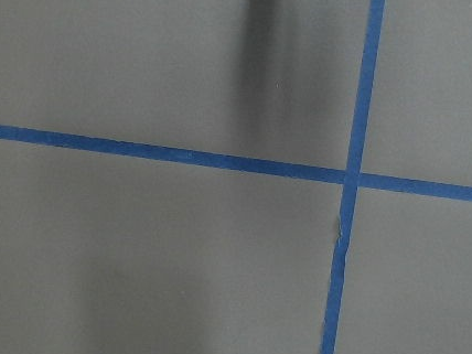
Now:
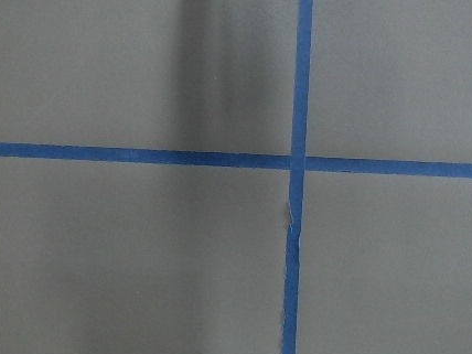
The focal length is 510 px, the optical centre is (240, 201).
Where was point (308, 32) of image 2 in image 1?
[374, 46]
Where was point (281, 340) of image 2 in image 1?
[319, 350]
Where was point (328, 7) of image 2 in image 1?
[397, 21]
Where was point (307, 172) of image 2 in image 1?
[360, 188]
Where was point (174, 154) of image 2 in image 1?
[229, 159]
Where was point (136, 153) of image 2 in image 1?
[190, 155]
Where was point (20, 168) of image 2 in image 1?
[73, 159]
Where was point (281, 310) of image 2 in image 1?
[322, 321]
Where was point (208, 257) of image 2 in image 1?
[255, 264]
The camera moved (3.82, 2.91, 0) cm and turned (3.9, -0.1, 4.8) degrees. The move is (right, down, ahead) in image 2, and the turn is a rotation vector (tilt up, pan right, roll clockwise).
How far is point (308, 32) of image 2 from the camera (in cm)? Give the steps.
In image 1: (374, 46)
Lens distortion: small
Corrected for the turn = (374, 46) rotated by (-3.9, 0.1, -4.8) degrees = (361, 73)
Shift in x = 361 - 308 = 53 px
Pixels from centre = 361 - 240 = 121 px
Depth = (focal length · move right - pixels from centre · move ahead) / shift = (510 · 3.82 - 121 · 0) / 53 = (1948.2 - 0) / 53 = 1948.2 / 53 = 36.8 cm
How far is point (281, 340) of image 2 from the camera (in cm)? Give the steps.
In image 1: (319, 350)
Lens distortion: small
Corrected for the turn = (319, 350) rotated by (-3.9, 0.1, -4.8) degrees = (336, 381)
Shift in x = 336 - 281 = 55 px
Pixels from centre = 336 - 240 = 96 px
Depth = (focal length · move right - pixels from centre · move ahead) / shift = (510 · 3.82 - 96 · 0) / 55 = (1948.2 - 0) / 55 = 1948.2 / 55 = 35.4 cm
